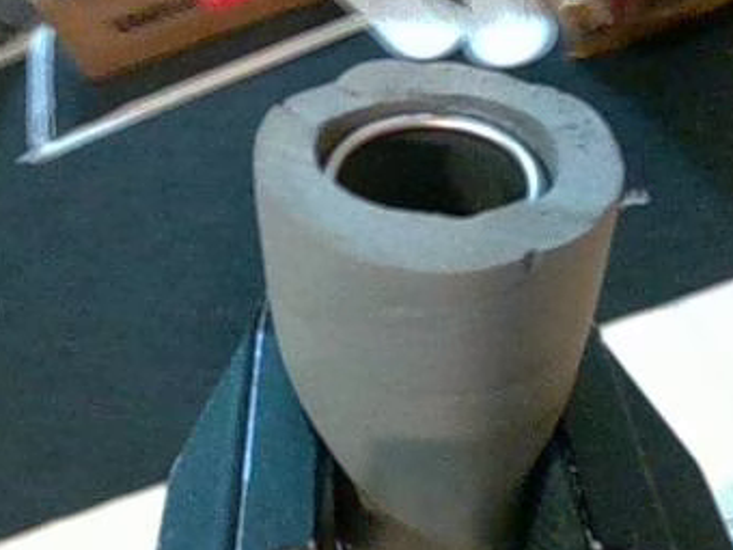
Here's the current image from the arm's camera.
Prompt: How wide is the grey foam grip at pixel x=432, y=331 where the fingers would close on it? Tell me briefly.
Response: Looks like 1.0 in.

Prompt: Along the viewing direction, how far away is the grey foam grip at pixel x=432, y=331? Answer in a sentence.
Response: The camera is 2.4 in from the grey foam grip at pixel x=432, y=331.

Prompt: Along its longest axis, how long is the grey foam grip at pixel x=432, y=331? Tell me briefly.
Response: 1.5 in.

